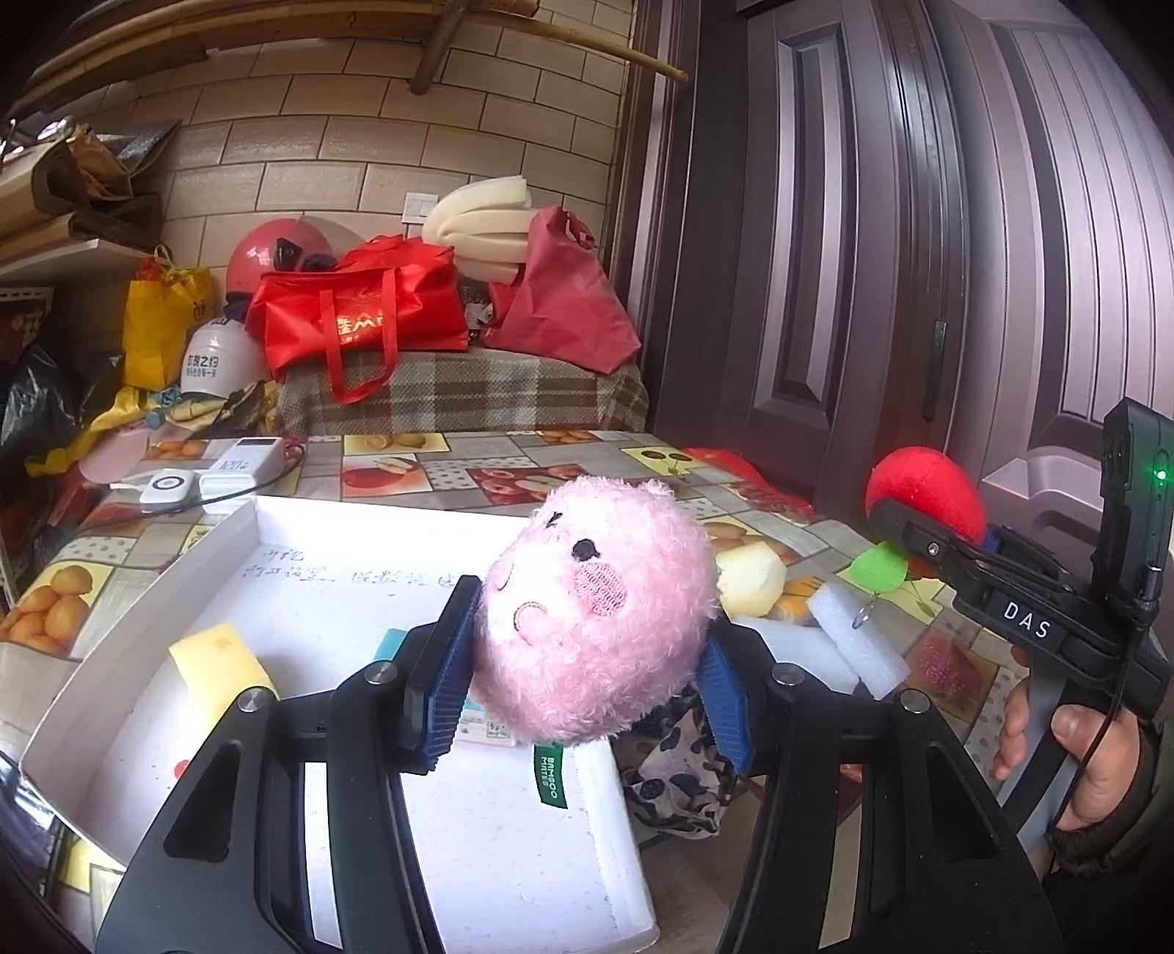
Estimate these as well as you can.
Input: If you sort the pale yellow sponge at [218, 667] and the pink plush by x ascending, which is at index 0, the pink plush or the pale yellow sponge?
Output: the pale yellow sponge
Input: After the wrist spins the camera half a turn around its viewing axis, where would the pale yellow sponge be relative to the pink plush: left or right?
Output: right
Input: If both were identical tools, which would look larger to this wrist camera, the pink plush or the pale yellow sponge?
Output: the pink plush
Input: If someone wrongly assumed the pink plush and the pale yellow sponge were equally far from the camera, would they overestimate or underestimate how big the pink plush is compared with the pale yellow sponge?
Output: overestimate
